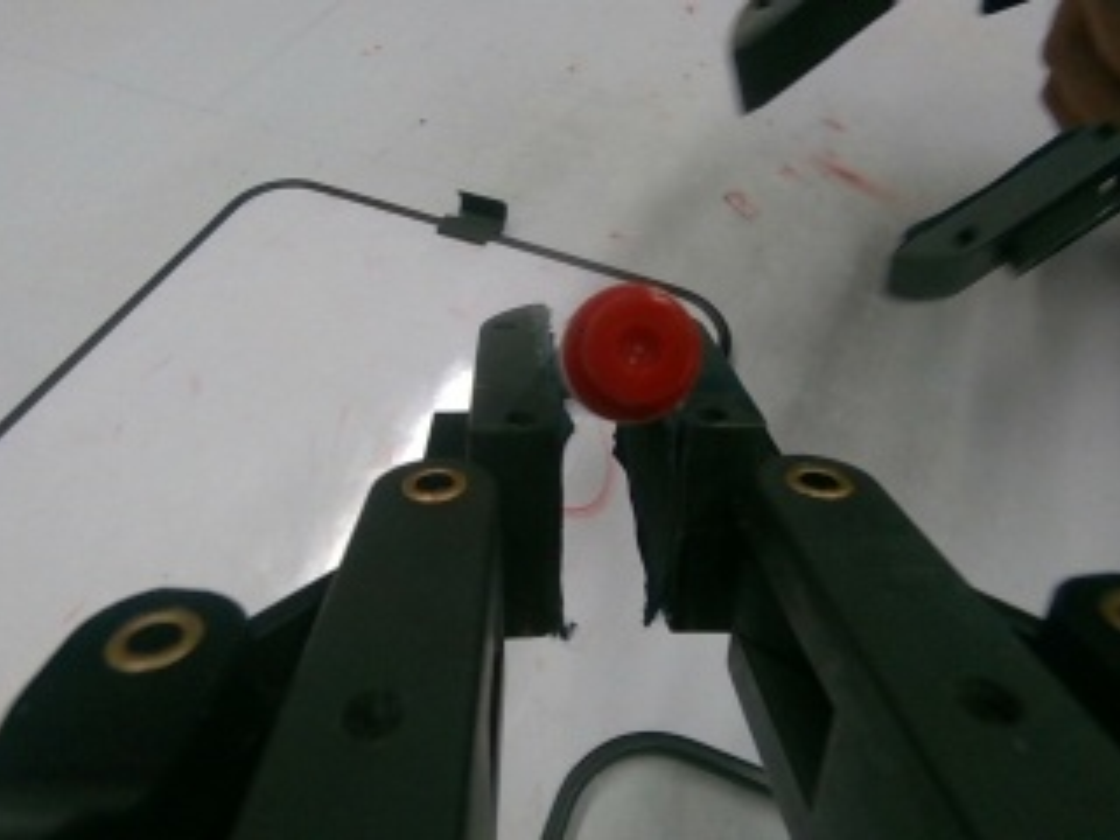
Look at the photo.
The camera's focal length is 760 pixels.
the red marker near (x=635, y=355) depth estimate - 87 mm
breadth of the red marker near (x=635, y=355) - 15 mm
